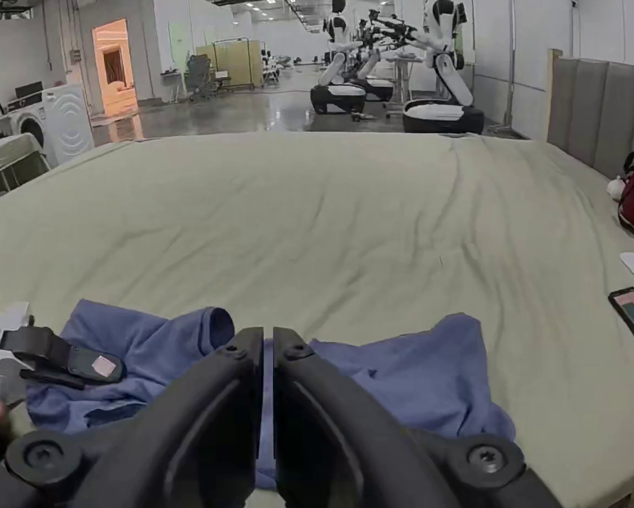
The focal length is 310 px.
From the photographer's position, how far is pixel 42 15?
369.6 centimetres

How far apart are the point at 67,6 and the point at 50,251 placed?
857.7cm

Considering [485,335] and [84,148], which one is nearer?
[485,335]

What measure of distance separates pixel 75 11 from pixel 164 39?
9.098 ft

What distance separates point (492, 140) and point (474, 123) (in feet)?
5.072

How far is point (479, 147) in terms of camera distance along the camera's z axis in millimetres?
905

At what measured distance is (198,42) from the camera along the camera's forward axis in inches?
245.53

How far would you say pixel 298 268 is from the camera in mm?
423

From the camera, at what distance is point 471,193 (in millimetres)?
616

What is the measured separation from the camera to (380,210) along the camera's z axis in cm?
56.2

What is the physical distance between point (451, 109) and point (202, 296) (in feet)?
8.398

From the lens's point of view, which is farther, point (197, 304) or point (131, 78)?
point (131, 78)

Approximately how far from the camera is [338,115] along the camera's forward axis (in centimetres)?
364.5

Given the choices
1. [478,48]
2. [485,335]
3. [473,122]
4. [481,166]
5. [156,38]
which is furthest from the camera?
[156,38]

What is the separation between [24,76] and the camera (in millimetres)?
3908

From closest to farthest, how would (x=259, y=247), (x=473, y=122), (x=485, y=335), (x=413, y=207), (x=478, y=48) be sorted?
(x=485, y=335) < (x=259, y=247) < (x=413, y=207) < (x=473, y=122) < (x=478, y=48)

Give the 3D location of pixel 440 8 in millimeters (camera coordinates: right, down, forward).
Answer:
(1045, -1788, 1753)

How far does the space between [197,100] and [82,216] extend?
21.777 feet

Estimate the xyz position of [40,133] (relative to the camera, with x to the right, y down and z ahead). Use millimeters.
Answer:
(-2377, -952, 1784)

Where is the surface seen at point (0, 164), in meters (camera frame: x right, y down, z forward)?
(-1.870, -0.444, 1.113)

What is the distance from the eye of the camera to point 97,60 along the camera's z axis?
5.165 metres

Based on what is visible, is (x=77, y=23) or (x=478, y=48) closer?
(x=478, y=48)

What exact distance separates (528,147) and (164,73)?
23.652 ft
